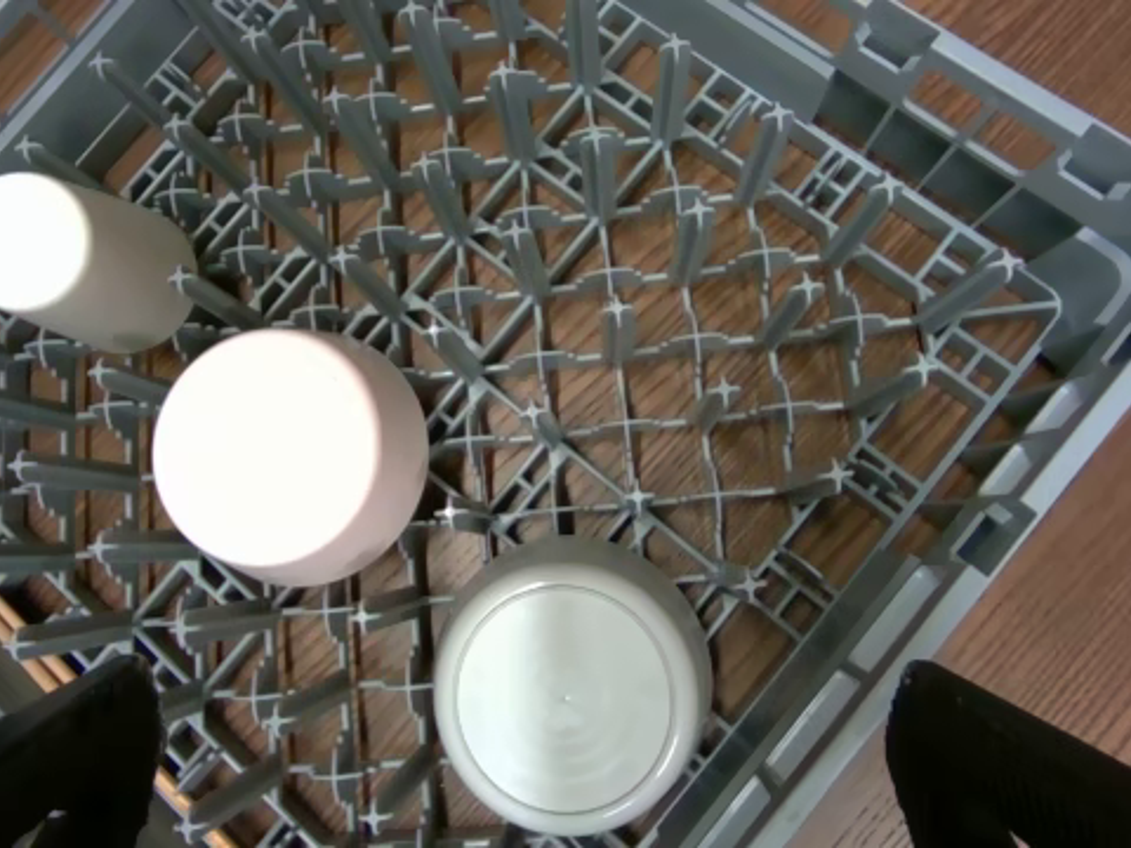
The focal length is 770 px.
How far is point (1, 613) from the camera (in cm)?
38.7
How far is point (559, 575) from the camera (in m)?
0.285
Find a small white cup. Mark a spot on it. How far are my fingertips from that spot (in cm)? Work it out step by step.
Where the fingertips would meet: at (519, 701), depth ≈ 9.5 cm
Small white cup: at (69, 255), depth ≈ 30.7 cm
Forward = object depth - fingertip depth = 30.7 - 9.5 = 21.2 cm
Right of the fingertips ≈ -18.2 cm
Down from the fingertips ≈ -10.2 cm
Total distance = √(forward² + right² + down²) = √(21.2² + (-18.2)² + (-10.2)²) = 29.7 cm
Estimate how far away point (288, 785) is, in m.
0.370
